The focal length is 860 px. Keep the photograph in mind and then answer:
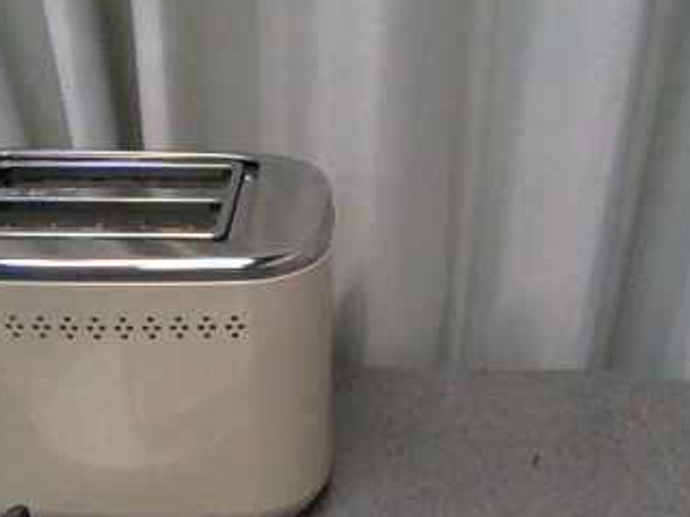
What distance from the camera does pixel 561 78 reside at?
581 millimetres

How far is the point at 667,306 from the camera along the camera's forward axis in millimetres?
682

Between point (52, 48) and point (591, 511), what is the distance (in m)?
0.45

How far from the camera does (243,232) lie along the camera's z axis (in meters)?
0.43

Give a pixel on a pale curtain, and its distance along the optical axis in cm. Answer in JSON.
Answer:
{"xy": [582, 68], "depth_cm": 57.0}

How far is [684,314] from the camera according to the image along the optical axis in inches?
26.55

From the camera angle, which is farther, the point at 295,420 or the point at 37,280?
the point at 295,420

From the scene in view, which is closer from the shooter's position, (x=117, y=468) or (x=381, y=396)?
(x=117, y=468)

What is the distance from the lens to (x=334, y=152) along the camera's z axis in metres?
0.61

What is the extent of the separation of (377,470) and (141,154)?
24.5cm

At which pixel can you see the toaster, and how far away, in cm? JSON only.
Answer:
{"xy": [96, 351], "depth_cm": 41.6}

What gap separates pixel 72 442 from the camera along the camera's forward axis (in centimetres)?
44.2

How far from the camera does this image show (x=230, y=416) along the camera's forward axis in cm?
43.7

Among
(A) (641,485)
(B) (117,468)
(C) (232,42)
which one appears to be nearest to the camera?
(B) (117,468)

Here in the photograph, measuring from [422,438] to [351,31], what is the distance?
0.888ft

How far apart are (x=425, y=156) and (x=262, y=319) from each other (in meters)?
0.24

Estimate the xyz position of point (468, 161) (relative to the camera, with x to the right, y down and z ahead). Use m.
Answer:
(0.088, -0.069, 0.633)

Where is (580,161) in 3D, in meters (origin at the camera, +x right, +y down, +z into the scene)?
(0.158, -0.064, 0.596)

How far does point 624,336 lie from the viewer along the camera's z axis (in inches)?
27.56
